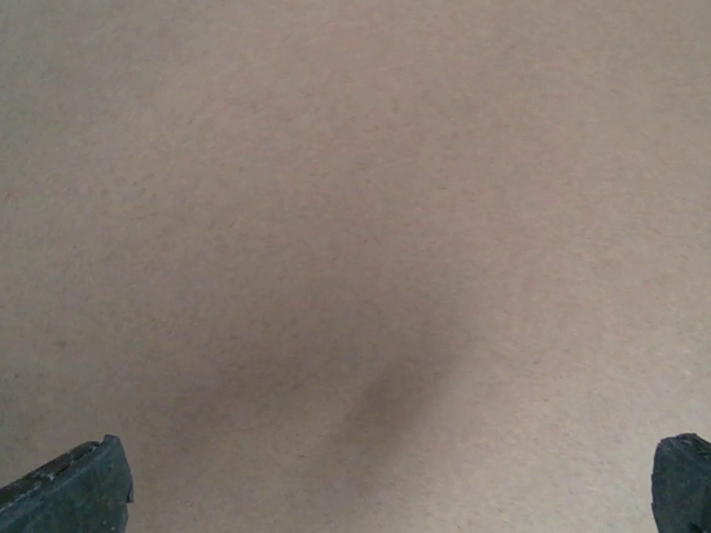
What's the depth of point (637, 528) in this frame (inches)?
5.7
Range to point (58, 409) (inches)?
5.4
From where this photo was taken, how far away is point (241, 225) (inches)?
5.7
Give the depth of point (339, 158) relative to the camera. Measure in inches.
5.9
